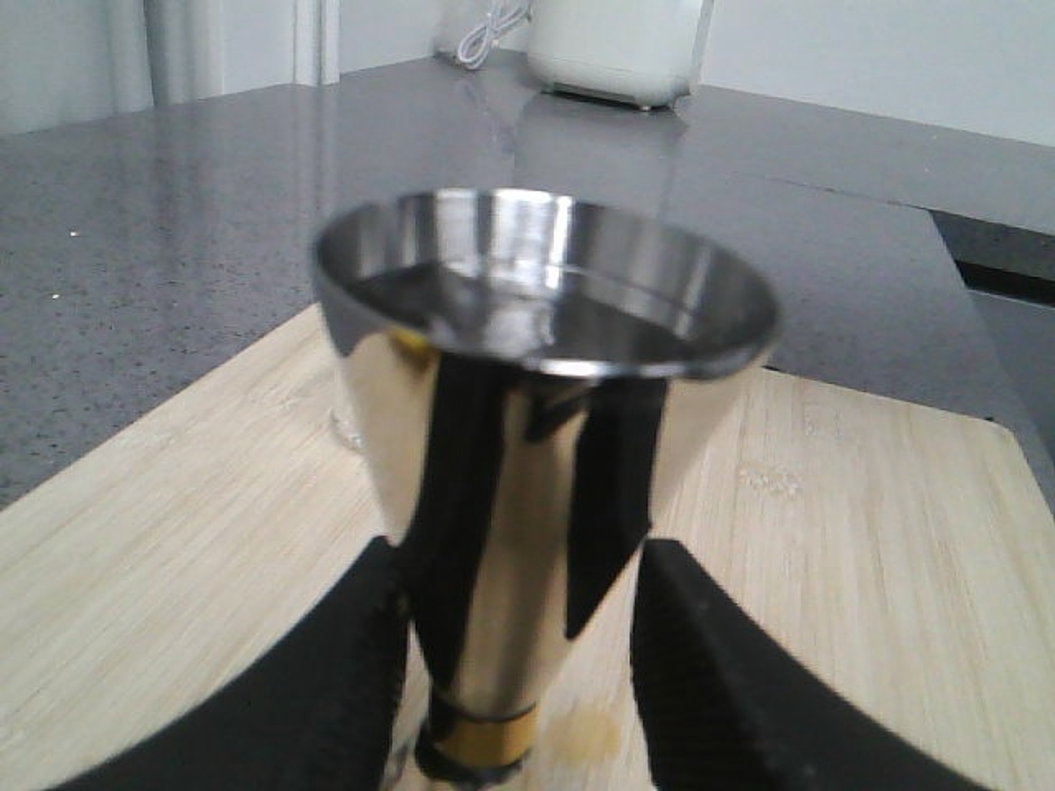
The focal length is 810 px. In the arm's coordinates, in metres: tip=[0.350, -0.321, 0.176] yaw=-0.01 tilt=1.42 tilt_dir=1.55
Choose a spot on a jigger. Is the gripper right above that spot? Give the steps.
Jigger: at (518, 328)
Spot straight below the gripper: (525, 593)
Gap right in the picture ≈ -0.005 m
Gap up in the picture ≈ 0.005 m
Picture right, in the arm's axes = (cos(yaw), sin(yaw)) = (cos(-0.01), sin(-0.01)) = (1.000, -0.010)
Picture up, in the arm's axes = (-sin(yaw), cos(yaw)) = (0.010, 1.000)
Move = gap right × picture right + gap up × picture up = -0.005 × (1.000, -0.010) + 0.005 × (0.010, 1.000) = (-0.005, 0.005) m
Goal = tip + move = (0.350, -0.321) + (-0.005, 0.005) = (0.345, -0.316) m
Distance to move = √((-0.005)² + 0.005²) = 0.007 m
Lined up (within 0.02 m)? 0.007 < 0.02, so yes
